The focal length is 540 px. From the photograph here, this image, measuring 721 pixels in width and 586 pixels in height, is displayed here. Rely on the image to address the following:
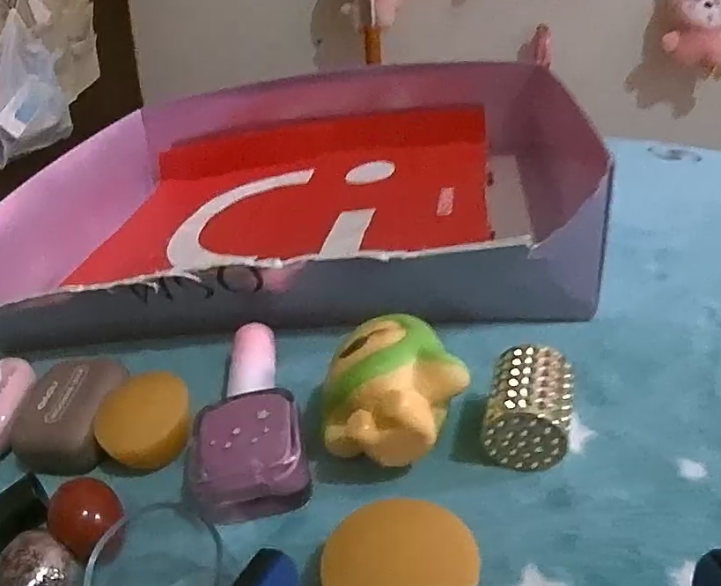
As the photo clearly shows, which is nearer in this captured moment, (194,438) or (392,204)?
(194,438)

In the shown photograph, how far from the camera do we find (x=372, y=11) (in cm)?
109.0

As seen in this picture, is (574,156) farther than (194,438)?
Yes

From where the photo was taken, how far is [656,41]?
1079mm

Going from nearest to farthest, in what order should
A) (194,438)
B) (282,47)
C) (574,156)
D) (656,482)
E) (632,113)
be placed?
(656,482) < (194,438) < (574,156) < (632,113) < (282,47)

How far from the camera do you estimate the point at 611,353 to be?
0.599ft

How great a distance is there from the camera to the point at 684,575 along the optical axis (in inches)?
4.16

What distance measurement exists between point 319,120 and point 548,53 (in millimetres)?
975

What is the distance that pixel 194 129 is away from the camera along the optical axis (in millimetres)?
406

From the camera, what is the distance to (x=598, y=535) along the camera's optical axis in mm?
123

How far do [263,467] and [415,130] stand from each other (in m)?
0.288

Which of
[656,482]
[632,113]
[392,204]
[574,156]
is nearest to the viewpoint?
[656,482]

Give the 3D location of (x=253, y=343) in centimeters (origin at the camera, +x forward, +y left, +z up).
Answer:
(19.5, 4.0, -1.7)

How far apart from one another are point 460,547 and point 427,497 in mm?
32

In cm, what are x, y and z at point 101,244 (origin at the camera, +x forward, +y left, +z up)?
(35.0, 18.3, 4.1)

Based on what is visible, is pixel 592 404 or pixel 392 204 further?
pixel 392 204

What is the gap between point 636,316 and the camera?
19.9 centimetres

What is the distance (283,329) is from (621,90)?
1266 millimetres

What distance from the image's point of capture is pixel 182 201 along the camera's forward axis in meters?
0.383

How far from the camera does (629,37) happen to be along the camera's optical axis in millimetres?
1093

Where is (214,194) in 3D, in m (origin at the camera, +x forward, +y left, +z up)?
(0.379, 0.107, 0.073)

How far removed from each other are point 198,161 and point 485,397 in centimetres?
32.1

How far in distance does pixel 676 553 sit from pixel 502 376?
72mm
